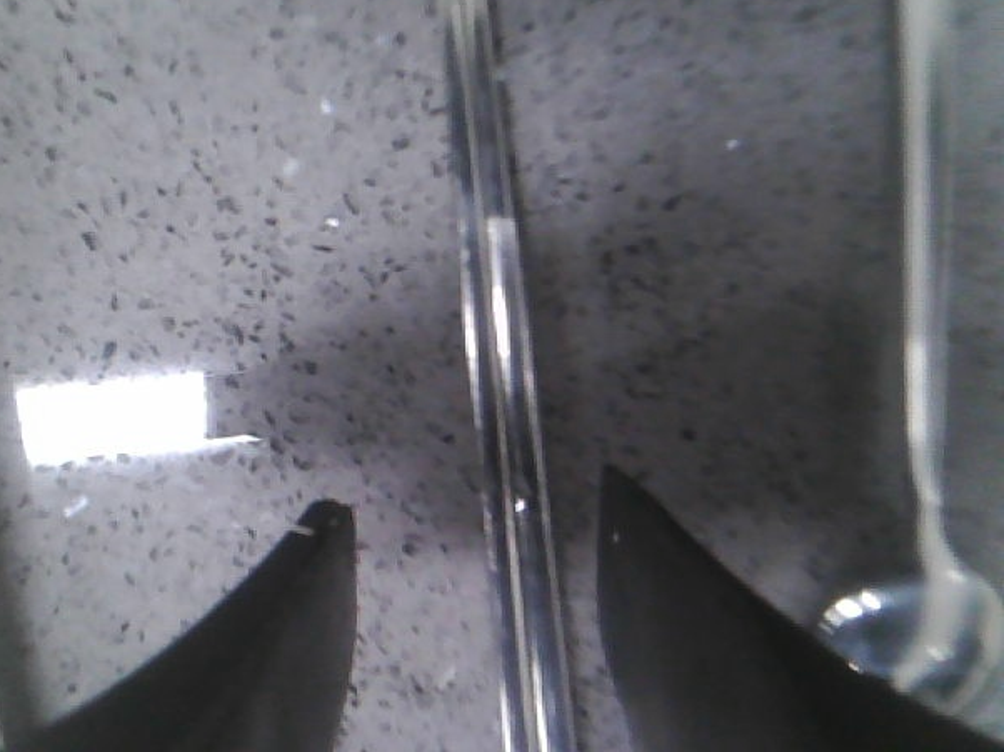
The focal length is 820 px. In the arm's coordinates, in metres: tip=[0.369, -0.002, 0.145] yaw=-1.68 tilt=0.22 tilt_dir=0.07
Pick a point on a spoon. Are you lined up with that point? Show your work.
Spoon: pixel (928, 634)
Going straight down, the gripper lands at: (491, 479)
Gap right in the image ~ 0.081 m
Gap up in the image ~ -0.033 m
Image right, in the arm's axes = (cos(yaw), sin(yaw)) = (cos(-1.68), sin(-1.68)) = (-0.109, -0.994)
Image up, in the arm's axes = (-sin(yaw), cos(yaw)) = (0.994, -0.109)
Move = gap right * image right + gap up * image up = 0.081 * (-0.109, -0.994) + (-0.033) * (0.994, -0.109) = (-0.042, -0.077) m
Target = tip + move = (0.369, -0.002) + (-0.042, -0.077) = (0.327, -0.079) m
Length of the move = sqrt((-0.042)**2 + (-0.077)**2) = 0.088 m
Lined up (within 0.02 m)? 0.088 >= 0.02, so no
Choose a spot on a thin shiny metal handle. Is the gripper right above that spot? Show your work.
Thin shiny metal handle: pixel (534, 692)
Going straight down, the gripper lands at: (491, 479)
Gap right in the image ~ 0.007 m
Gap up in the image ~ -0.043 m
Image right, in the arm's axes = (cos(yaw), sin(yaw)) = (cos(-1.68), sin(-1.68)) = (-0.109, -0.994)
Image up, in the arm's axes = (-sin(yaw), cos(yaw)) = (0.994, -0.109)
Move = gap right * image right + gap up * image up = 0.007 * (-0.109, -0.994) + (-0.043) * (0.994, -0.109) = (-0.044, -0.002) m
Target = tip + move = (0.369, -0.002) + (-0.044, -0.002) = (0.325, -0.004) m
Length of the move = sqrt((-0.044)**2 + (-0.002)**2) = 0.044 m
Lined up (within 0.02 m)? 0.044 >= 0.02, so no
